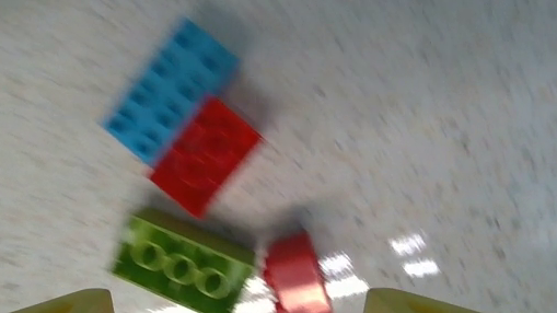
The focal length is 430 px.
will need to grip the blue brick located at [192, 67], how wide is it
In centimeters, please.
3.0 centimeters.
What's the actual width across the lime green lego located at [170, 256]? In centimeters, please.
3.5 centimeters.
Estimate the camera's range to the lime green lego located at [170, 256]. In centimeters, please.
20.1 centimeters.
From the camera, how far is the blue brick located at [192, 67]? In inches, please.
7.5 inches.
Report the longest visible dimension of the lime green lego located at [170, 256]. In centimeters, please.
5.9 centimeters.
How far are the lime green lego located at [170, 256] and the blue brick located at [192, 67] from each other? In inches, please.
3.5 inches.
